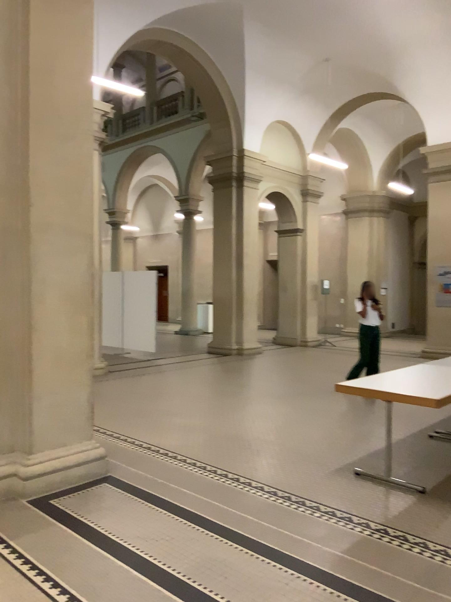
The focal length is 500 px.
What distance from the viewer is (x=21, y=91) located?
379 cm

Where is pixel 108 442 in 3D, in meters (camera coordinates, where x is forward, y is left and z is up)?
(4.65, 1.10, -1.32)

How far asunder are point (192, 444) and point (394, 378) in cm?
196

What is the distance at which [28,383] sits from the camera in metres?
3.79

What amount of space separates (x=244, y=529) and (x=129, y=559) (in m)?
0.75

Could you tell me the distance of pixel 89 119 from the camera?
403 centimetres

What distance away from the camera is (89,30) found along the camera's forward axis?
13.2 ft

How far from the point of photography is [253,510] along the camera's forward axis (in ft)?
11.3

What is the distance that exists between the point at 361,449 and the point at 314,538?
1.73 meters

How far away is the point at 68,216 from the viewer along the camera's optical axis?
3900 millimetres

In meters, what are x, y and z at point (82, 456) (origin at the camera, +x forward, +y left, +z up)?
(3.94, 1.13, -1.23)

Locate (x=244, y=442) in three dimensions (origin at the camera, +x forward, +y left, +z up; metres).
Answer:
(4.80, -0.17, -1.37)

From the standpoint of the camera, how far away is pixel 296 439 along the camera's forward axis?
488cm

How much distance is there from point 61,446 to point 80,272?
1.37 m

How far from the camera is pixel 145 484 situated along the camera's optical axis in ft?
12.7

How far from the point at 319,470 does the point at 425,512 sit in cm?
95

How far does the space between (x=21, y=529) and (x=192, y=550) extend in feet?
3.65

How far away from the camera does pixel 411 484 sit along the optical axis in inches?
151
